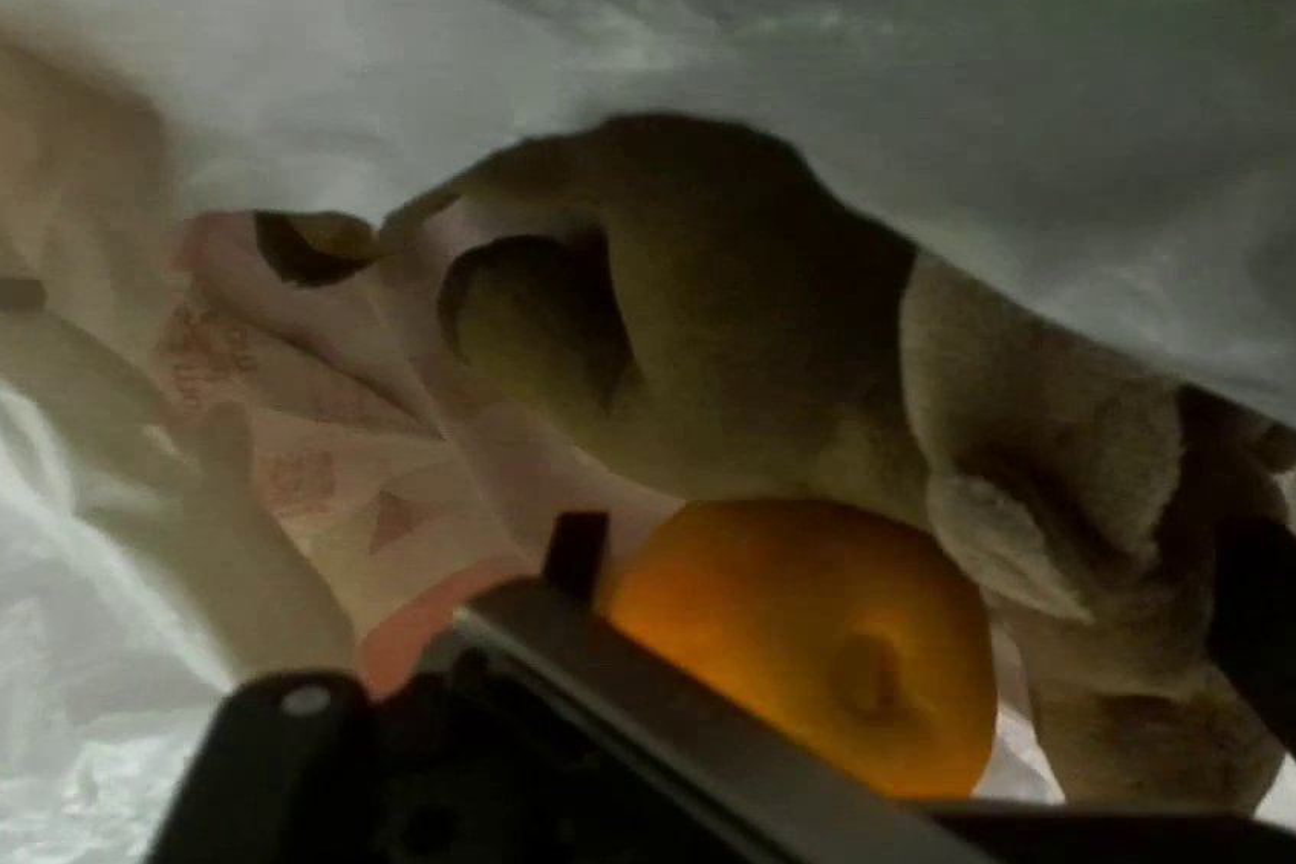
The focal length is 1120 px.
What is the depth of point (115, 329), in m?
0.215
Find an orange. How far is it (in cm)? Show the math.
Location: (796, 598)
Opposite edges: (669, 519), (995, 722)
Span in pixels = sqrt((995 - 669)**2 + (722 - 519)**2) = 384 px
Physical span ~ 7.1 cm
Depth = focal length * physical span / span in pixels = 1120 * 7.1 / 384 = 20.7 cm
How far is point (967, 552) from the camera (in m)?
0.158
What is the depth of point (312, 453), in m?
0.345
